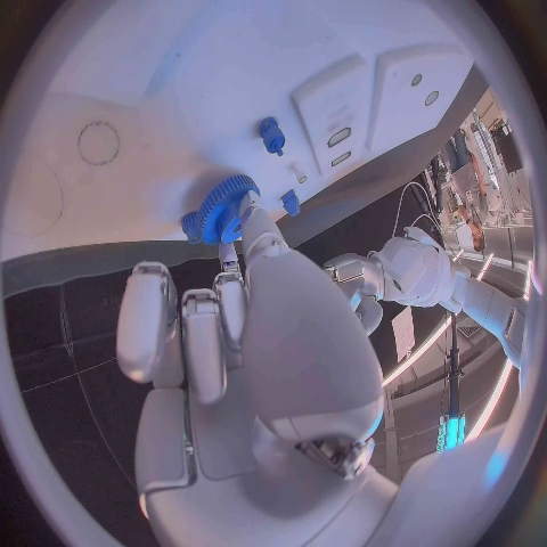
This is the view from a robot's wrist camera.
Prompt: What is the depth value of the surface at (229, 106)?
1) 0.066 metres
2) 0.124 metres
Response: 1

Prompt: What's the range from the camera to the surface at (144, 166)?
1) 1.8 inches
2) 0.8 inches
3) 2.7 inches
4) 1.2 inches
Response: 3

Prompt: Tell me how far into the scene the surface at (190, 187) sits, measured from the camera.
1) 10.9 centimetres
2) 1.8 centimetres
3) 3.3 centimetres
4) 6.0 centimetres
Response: 1

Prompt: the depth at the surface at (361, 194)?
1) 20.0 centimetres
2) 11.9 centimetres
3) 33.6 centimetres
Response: 3

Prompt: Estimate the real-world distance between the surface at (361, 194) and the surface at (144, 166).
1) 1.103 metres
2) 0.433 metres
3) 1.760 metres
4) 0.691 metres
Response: 2

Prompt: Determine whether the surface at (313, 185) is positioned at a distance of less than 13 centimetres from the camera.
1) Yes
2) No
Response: 2

